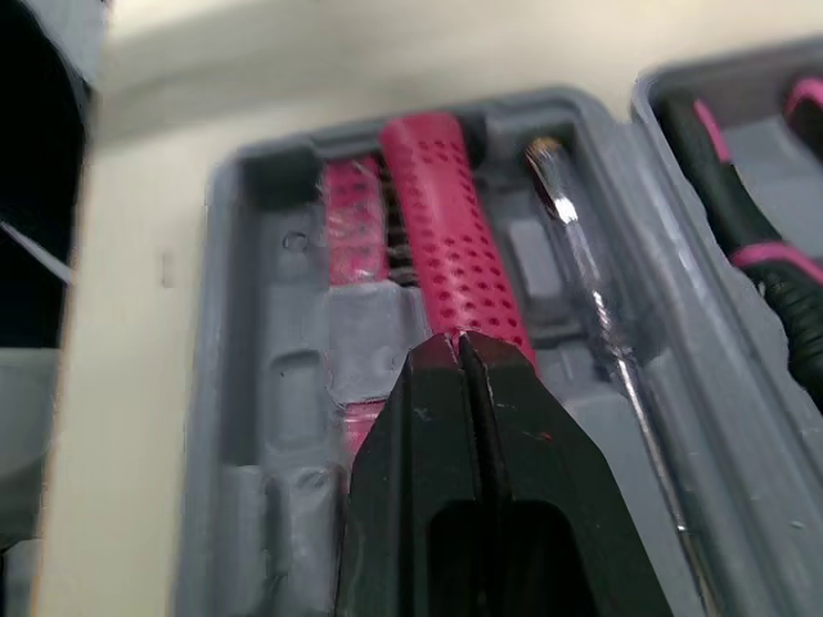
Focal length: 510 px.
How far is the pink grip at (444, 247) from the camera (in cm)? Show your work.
True size ≈ 2.1 cm
Edges: (413, 258), (490, 233)
Size in the image = √((490 - 413)² + (258 - 233)²) = 81 px
Depth = focal length · true size / size in the image = 510 · 2.1 / 81 = 13.2 cm
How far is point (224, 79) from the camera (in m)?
0.208
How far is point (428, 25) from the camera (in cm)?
20.5
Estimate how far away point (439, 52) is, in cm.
19.6
